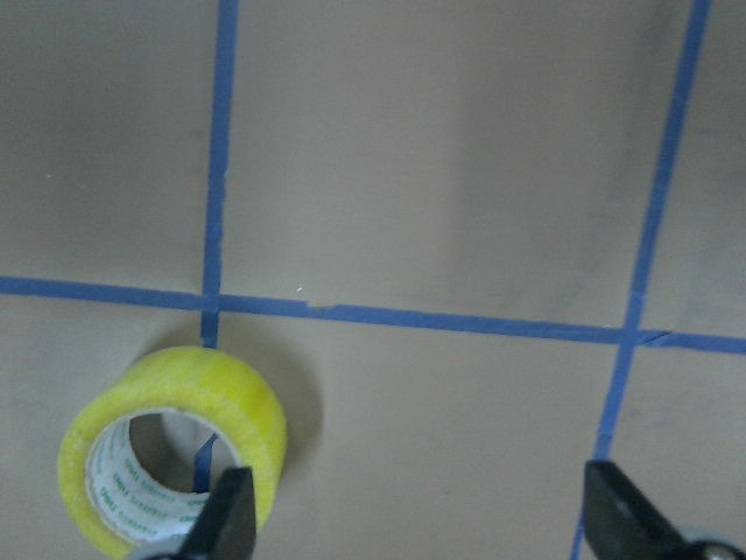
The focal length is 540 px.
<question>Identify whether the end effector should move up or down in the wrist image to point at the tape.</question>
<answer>Down</answer>
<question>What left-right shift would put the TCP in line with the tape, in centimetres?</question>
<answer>Left: 15.0 centimetres</answer>
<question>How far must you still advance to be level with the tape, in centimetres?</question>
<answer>12.4 centimetres</answer>
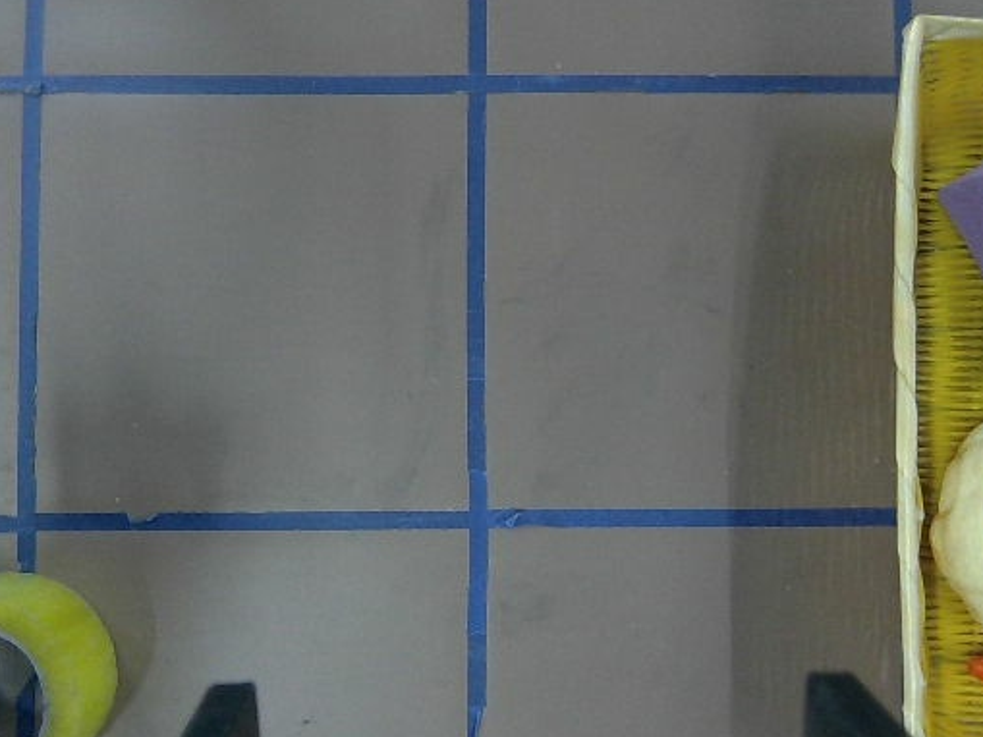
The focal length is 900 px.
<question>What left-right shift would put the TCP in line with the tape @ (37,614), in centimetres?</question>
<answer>Left: 22.3 centimetres</answer>
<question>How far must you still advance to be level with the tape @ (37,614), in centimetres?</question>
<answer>27.2 centimetres</answer>
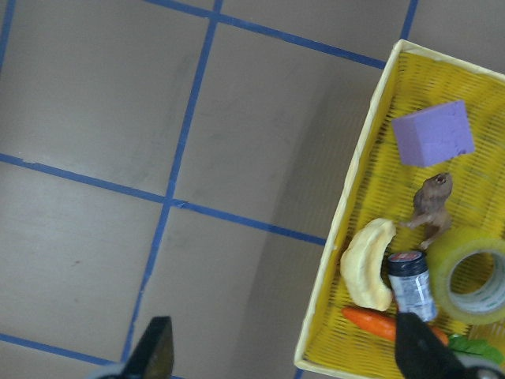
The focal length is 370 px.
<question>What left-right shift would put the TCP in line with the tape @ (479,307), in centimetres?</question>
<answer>Right: 26.7 centimetres</answer>
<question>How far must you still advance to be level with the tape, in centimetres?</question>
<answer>28.7 centimetres</answer>
